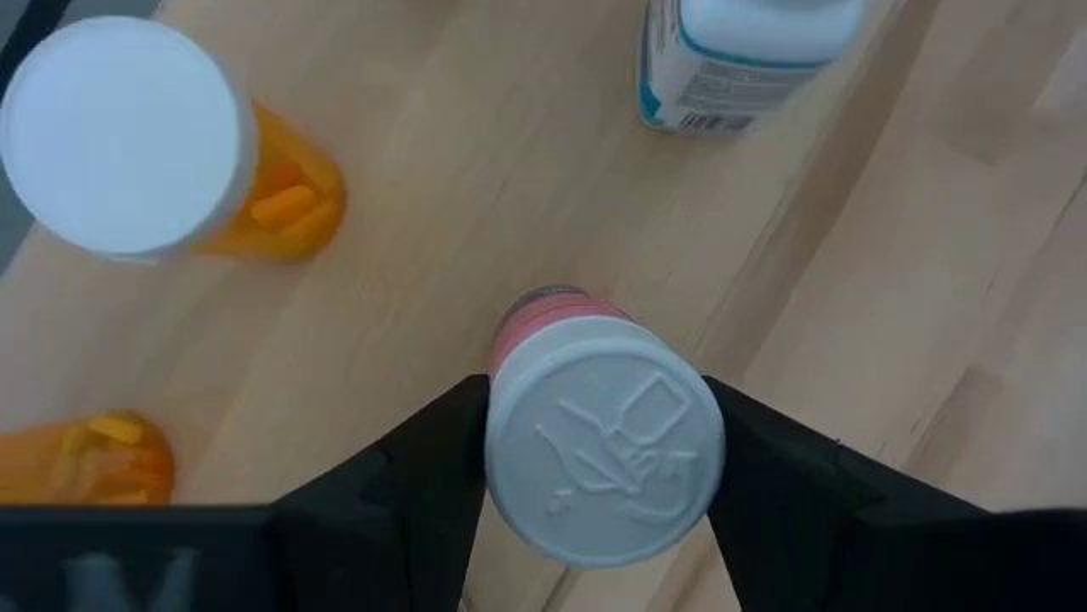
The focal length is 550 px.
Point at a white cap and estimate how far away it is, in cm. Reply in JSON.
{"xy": [126, 113], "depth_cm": 10.0}
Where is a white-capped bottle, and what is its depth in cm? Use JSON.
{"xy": [734, 51], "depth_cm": 10.9}
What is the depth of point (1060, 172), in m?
0.313
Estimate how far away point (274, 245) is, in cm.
14.3
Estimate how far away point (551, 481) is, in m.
0.085
